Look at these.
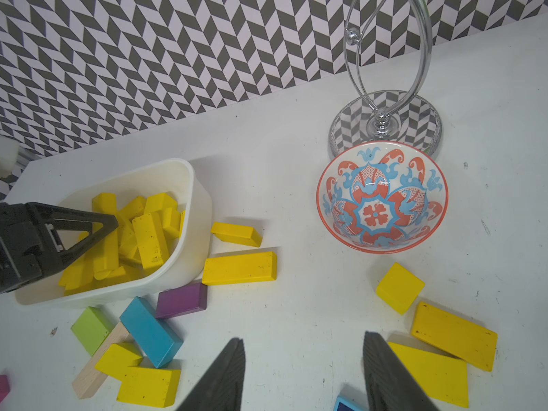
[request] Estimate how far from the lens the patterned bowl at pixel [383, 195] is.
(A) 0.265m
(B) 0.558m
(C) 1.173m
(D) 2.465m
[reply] A
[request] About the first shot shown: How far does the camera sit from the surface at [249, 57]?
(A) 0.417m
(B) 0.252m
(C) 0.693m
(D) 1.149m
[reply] A
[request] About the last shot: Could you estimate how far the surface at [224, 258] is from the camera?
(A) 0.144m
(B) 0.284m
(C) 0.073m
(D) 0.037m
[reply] B
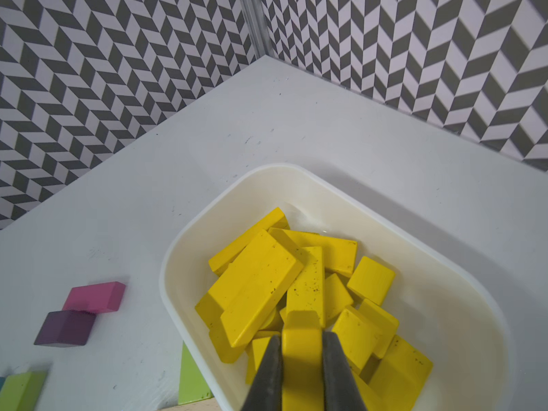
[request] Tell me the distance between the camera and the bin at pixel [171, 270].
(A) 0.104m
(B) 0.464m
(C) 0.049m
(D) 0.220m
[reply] D
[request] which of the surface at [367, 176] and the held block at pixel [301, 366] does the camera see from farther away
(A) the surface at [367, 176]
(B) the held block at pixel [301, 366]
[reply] A
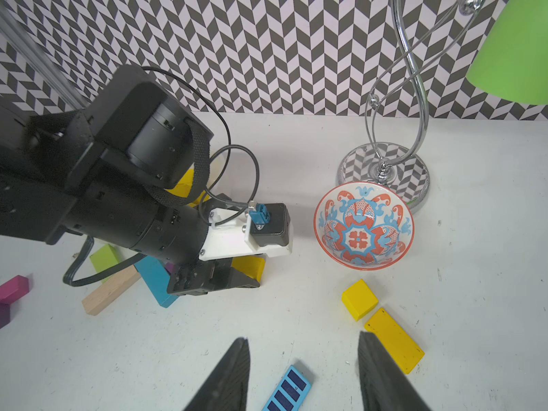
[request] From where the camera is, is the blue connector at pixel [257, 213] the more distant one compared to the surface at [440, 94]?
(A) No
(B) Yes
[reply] A
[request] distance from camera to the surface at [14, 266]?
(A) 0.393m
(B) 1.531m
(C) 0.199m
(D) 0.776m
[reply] A
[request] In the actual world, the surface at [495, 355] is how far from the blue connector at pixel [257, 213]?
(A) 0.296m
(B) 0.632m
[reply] A
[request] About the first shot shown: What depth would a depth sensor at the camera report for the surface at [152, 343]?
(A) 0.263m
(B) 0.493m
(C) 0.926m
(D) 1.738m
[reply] A
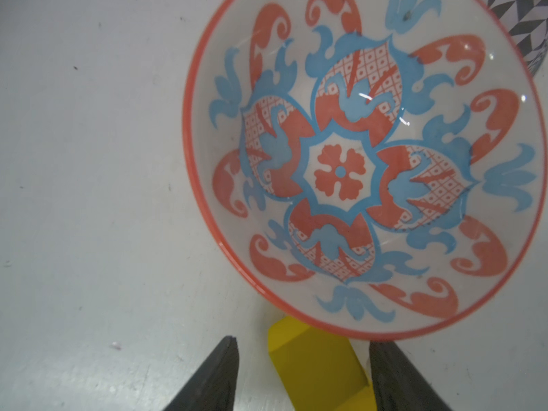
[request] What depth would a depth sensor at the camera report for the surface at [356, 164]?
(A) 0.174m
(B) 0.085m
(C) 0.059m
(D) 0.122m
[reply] D
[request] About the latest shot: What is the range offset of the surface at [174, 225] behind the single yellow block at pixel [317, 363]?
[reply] 0.031m
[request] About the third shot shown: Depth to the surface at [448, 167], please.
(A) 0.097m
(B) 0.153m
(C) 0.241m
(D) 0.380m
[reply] D
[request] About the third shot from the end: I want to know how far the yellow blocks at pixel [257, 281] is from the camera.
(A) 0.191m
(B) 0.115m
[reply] A
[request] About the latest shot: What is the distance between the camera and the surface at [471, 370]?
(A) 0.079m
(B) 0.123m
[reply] B
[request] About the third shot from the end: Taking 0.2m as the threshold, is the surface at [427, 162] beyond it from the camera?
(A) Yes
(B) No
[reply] A
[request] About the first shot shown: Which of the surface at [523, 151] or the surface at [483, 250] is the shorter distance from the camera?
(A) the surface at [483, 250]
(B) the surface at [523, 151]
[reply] A
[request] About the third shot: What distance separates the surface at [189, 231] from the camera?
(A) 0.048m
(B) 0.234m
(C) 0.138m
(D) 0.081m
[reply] B
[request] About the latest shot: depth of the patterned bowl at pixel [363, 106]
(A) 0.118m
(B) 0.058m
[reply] A
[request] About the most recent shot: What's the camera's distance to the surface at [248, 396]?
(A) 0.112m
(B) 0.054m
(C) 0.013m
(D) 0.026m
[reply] A
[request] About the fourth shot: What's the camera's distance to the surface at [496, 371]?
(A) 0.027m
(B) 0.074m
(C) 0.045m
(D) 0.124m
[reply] D
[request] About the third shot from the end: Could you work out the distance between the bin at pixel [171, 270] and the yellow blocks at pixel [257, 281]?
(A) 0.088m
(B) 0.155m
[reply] A
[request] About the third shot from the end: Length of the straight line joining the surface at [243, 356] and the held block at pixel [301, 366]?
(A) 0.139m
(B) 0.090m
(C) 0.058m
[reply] A
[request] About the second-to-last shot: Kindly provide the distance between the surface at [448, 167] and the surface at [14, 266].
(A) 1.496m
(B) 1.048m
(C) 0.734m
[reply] C
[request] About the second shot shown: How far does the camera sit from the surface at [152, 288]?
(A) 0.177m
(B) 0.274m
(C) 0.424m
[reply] B
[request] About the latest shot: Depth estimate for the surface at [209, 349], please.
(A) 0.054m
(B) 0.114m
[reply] B
